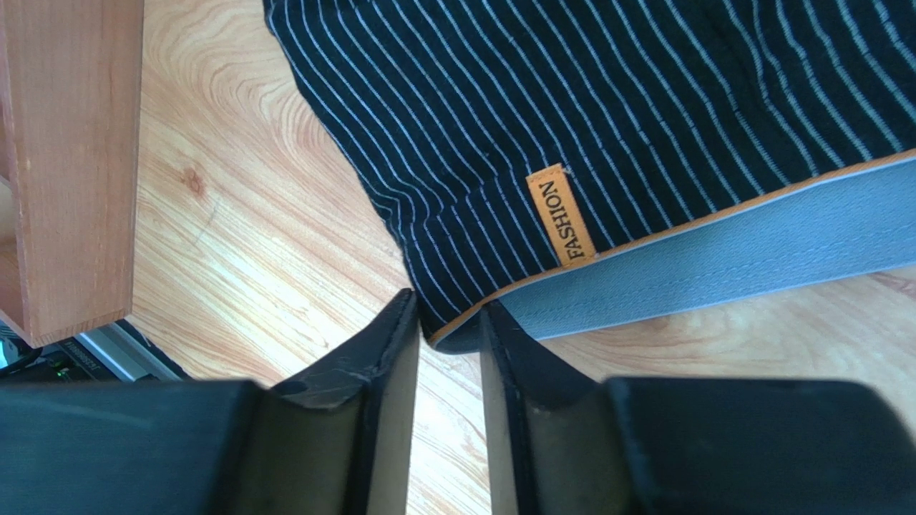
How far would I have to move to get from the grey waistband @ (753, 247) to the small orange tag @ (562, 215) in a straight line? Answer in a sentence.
The real-world distance between the grey waistband and the small orange tag is approximately 0.048 metres.
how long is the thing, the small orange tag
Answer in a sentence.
The estimate for the length of the small orange tag is 0.028 metres.
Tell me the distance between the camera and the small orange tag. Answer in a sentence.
The scene depth at the small orange tag is 0.127 metres.
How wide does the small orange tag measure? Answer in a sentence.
Side to side, the width of the small orange tag is about 0.010 metres.
